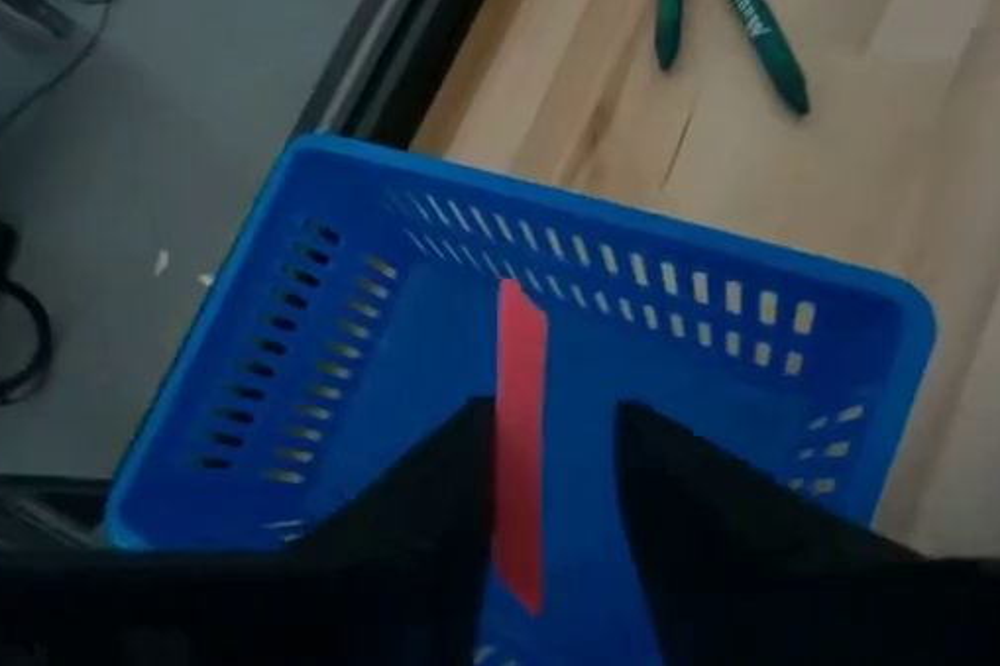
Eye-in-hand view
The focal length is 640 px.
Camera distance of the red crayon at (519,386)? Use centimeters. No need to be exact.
Around 10 centimetres.
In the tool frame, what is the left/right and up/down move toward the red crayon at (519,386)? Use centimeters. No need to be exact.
Left: 1 centimetre and up: 1 centimetre.
